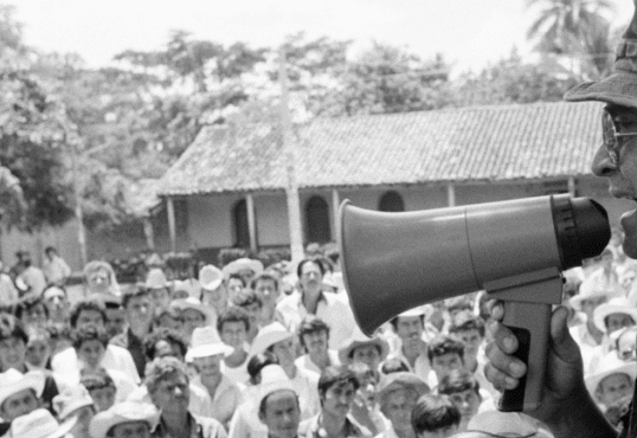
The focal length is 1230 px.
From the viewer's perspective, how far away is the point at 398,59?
179 ft

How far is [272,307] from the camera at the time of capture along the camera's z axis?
38.5ft

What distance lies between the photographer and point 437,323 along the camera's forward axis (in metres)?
11.2

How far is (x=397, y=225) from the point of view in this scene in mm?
1933

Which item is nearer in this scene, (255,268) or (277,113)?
(255,268)

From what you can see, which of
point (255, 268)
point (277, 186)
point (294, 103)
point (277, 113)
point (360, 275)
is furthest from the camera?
point (294, 103)

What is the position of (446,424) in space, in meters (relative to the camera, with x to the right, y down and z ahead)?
(0.62, 1.00, 5.93)

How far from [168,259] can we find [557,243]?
116 feet

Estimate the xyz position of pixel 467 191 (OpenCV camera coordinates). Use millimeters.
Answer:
(4119, -777, 34133)

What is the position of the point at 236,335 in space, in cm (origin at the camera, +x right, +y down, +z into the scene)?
(-60, 86, 911)

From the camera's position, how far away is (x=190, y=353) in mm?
8289

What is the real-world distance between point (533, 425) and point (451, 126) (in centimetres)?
3098

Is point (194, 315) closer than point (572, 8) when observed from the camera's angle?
Yes

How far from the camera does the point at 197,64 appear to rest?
6711 cm

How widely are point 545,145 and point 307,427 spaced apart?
26.4 metres

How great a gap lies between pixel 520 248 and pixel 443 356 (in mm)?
6008

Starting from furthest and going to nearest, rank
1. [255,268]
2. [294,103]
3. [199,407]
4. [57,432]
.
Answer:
1. [294,103]
2. [255,268]
3. [199,407]
4. [57,432]

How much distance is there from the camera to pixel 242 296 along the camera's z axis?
11.5 metres

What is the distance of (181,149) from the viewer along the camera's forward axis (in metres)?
59.2

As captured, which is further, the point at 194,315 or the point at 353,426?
the point at 194,315

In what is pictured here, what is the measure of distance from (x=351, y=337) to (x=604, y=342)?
94.3 inches

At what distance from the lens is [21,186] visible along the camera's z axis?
32.7m

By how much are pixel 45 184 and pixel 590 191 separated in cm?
1445
